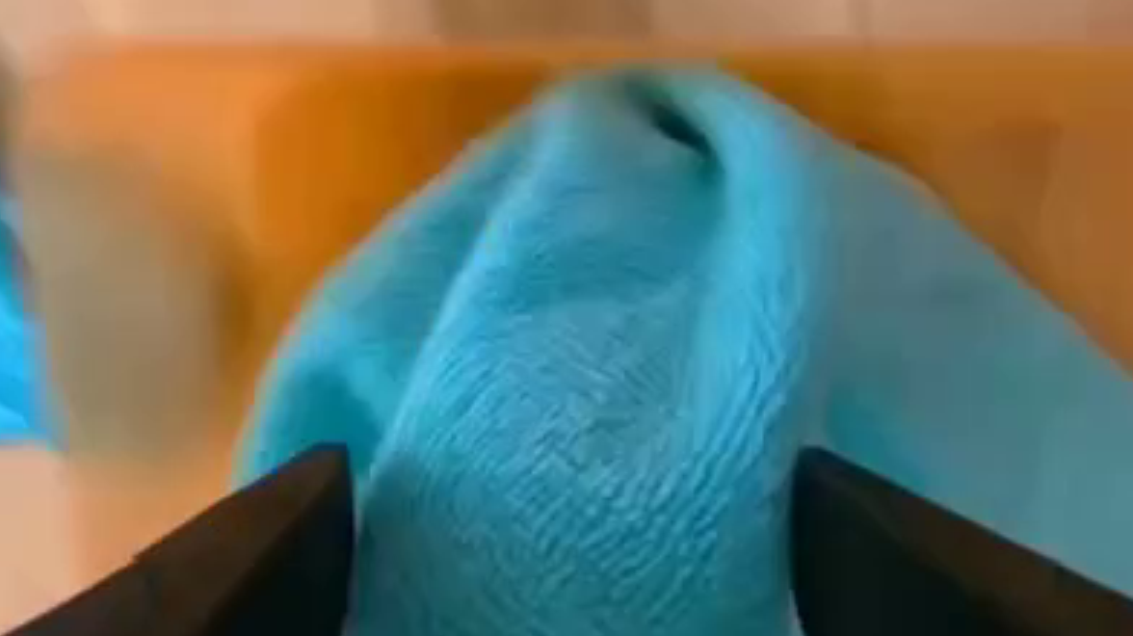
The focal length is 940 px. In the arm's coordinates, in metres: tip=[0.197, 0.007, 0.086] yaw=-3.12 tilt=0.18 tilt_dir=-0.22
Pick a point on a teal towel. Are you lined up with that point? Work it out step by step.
Teal towel: at (602, 469)
Spot straight below the gripper: (578, 495)
Gap right in the image ≈ 0.003 m
Gap up in the image ≈ 0.005 m
Image right, in the arm's axes = (cos(yaw), sin(yaw)) = (cos(-3.12), sin(-3.12)) = (-1.000, -0.022)
Image up, in the arm's axes = (-sin(yaw), cos(yaw)) = (0.022, -1.000)
Move = gap right × image right + gap up × image up = 0.003 × (-1.000, -0.022) + 0.005 × (0.022, -1.000) = (-0.003, -0.005) m
Target = tip + move = (0.197, 0.007) + (-0.003, -0.005) = (0.194, 0.002) m
Distance to move = √((-0.003)² + (-0.005)²) = 0.006 m
Lined up (within 0.02 m)? 0.006 < 0.02, so yes
